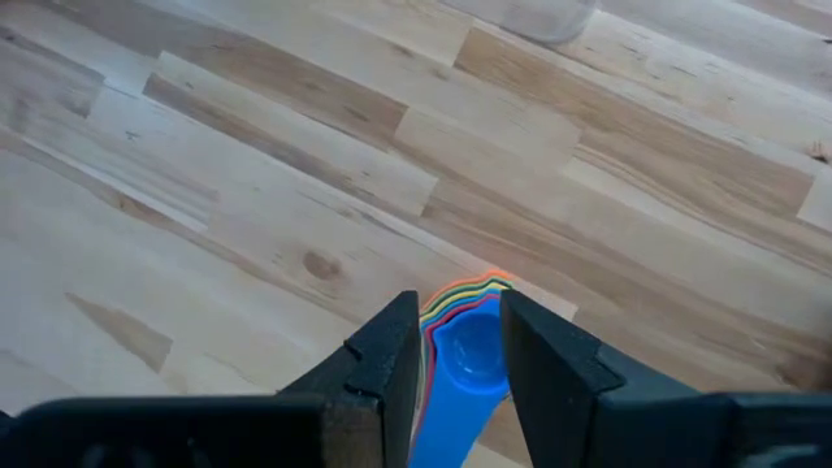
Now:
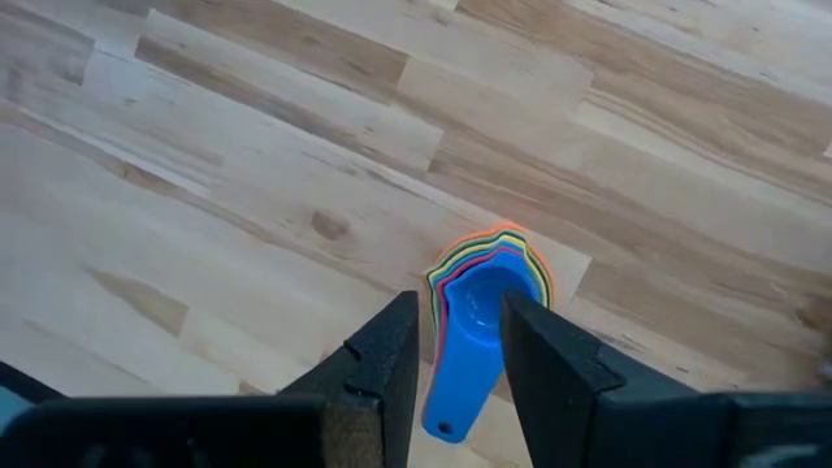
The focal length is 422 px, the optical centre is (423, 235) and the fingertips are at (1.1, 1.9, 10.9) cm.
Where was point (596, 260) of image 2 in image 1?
[582, 309]
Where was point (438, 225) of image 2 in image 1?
[429, 269]
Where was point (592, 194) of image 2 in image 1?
[579, 245]
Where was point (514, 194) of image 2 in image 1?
[503, 242]
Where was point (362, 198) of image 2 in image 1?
[355, 239]
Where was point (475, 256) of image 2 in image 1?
[463, 302]
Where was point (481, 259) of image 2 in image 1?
[470, 305]
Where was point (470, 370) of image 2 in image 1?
[456, 417]
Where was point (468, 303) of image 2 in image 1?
[456, 349]
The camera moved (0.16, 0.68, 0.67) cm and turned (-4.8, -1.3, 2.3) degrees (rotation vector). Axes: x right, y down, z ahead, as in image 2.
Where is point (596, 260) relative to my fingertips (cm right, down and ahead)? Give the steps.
In image 1: (582, 309)
Lens distortion: small
Without the rotation = (582, 309) rotated by (4.8, 1.3, -2.3) degrees = (593, 267)
Disparity in y = 267 - 260 = 7 px, too small to triangulate
Estimated depth: about 32.5 cm
Right of the camera = (x - centre x) * depth / focal length = (596 - 423) * 32.5 / 422 = 13.3 cm
Down from the camera = (y - centre y) * depth / focal length = (260 - 235) * 32.5 / 422 = 1.9 cm
From the fingertips = (right, down, depth) - fingertips = (13.3, 1.9, 32.5) - (1.1, 1.9, 10.9) = (12.2, 0.0, 21.6) cm
If I closed now, would that point be between the fingertips? no
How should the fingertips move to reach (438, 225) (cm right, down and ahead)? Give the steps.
In image 1: (429, 269)
Lens distortion: small
Without the rotation = (429, 269) rotated by (4.8, 1.3, -2.3) degrees = (439, 233)
Disparity in y = 233 - 225 = 8 px, too small to triangulate
Estimated depth: about 34.0 cm
Right of the camera = (x - centre x) * depth / focal length = (438 - 423) * 34.0 / 422 = 1.2 cm
Down from the camera = (y - centre y) * depth / focal length = (225 - 235) * 34.0 / 422 = -0.8 cm
From the fingertips = (right, down, depth) - fingertips = (1.2, -0.8, 34.0) - (1.1, 1.9, 10.9) = (0.1, -2.7, 23.1) cm
If I closed now, would that point be between the fingertips? no
